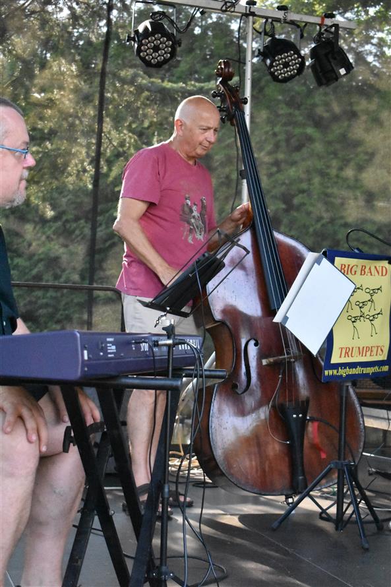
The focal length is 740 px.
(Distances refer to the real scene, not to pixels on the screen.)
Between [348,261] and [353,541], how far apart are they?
3.26 ft

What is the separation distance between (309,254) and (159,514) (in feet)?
3.86

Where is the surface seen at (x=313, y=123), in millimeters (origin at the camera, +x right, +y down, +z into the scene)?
(936, -1346, 5844)

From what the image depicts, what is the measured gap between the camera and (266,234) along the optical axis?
2.82 meters

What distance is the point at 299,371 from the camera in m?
2.75

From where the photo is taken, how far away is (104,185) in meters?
5.03

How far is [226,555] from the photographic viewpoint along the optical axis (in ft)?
7.84

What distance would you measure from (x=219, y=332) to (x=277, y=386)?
0.29 meters

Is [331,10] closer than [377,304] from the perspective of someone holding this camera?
No

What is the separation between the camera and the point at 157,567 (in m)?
1.57

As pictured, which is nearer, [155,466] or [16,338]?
[16,338]

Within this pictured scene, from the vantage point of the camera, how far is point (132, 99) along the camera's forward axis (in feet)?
17.0

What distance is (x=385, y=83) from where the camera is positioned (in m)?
5.86

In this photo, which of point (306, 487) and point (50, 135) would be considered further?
point (50, 135)

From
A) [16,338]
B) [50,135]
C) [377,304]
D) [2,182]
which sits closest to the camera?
[16,338]

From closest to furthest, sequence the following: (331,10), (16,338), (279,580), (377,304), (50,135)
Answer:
(16,338)
(279,580)
(377,304)
(50,135)
(331,10)

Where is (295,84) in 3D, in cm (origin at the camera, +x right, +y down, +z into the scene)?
(78, -164, 579)

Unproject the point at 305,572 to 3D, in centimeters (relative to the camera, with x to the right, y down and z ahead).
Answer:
(33, 85, 224)

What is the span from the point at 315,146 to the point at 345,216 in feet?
2.01

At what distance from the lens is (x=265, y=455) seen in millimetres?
2623

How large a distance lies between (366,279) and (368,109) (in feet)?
11.8

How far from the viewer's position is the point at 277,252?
281cm

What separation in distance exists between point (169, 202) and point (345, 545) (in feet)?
4.82
